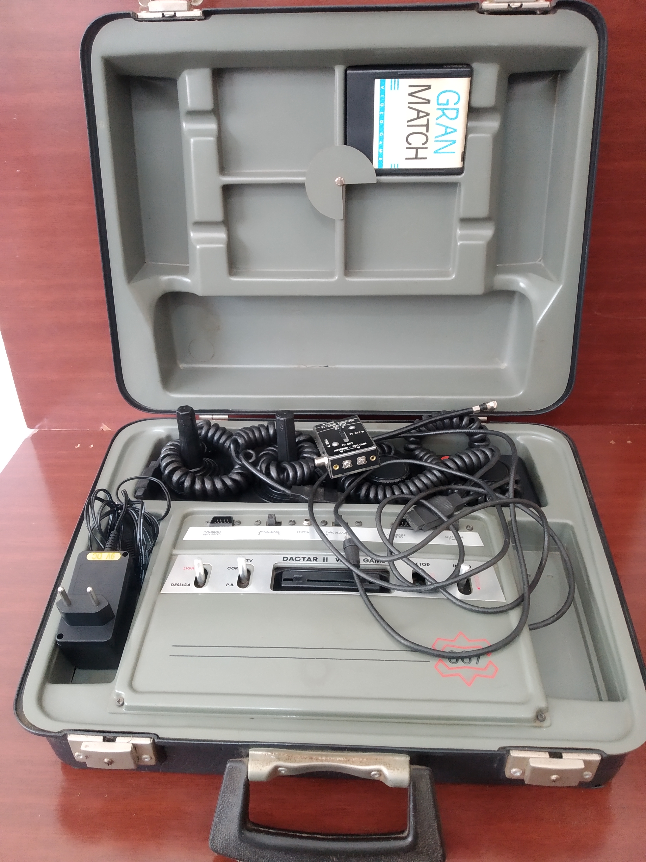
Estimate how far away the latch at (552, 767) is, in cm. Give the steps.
Edges: (505, 767), (596, 770)
True size: about 5.3 cm
Size in pixels = sqrt((596 - 505)^2 + (770 - 767)^2) = 91 px
Focal length: about 650 px
Depth = focal length * true size / size in pixels = 650 * 5.3 / 91 = 37.9 cm
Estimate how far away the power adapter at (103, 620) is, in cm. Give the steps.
Edges: (96, 551), (96, 669)
True size: about 8.5 cm
Size in pixels = 669 - 551 = 118 px
Depth = focal length * true size / size in pixels = 650 * 8.5 / 118 = 46.8 cm
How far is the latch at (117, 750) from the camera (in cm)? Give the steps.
Edges: (71, 750), (155, 753)
True size: about 5.1 cm
Size in pixels = sqrt((155 - 71)^2 + (753 - 750)^2) = 84 px
Depth = focal length * true size / size in pixels = 650 * 5.1 / 84 = 39.5 cm
